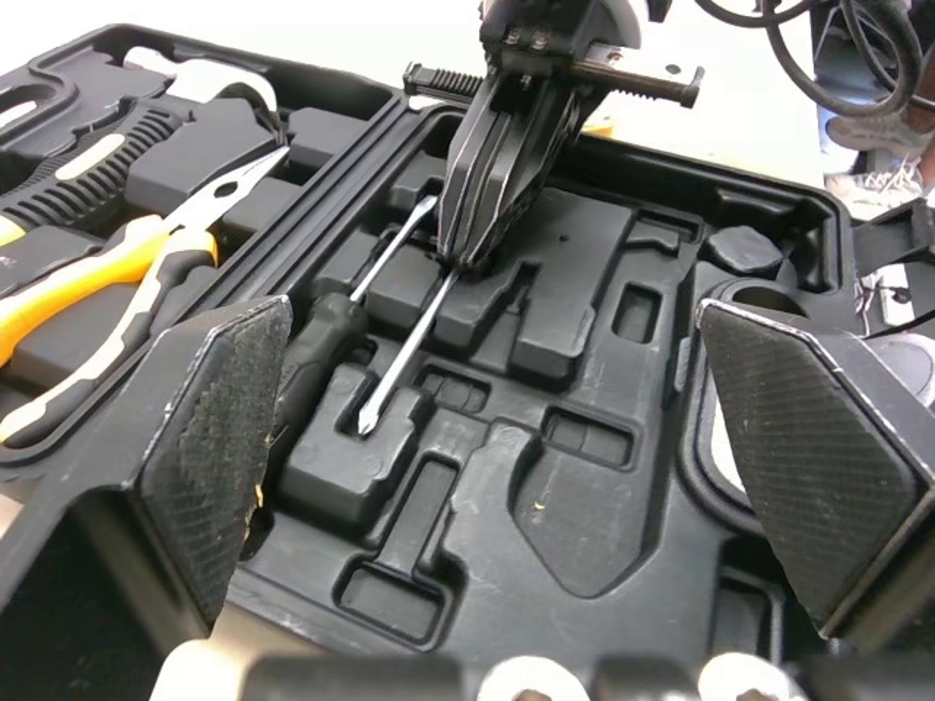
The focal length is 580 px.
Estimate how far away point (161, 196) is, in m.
0.223
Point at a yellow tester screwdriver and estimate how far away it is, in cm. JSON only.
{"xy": [186, 249], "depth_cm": 19.5}
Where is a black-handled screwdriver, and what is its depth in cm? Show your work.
Location: (336, 327)
Edge pixels: (313, 305), (363, 336)
Size in the image = √((363 − 313)² + (336 − 305)²) = 59 px
Real size ≈ 1.9 cm
Depth = focal length × real size / size in the image = 580 × 1.9 / 59 = 18.7 cm
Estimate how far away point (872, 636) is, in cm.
6.3
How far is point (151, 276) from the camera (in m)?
0.186
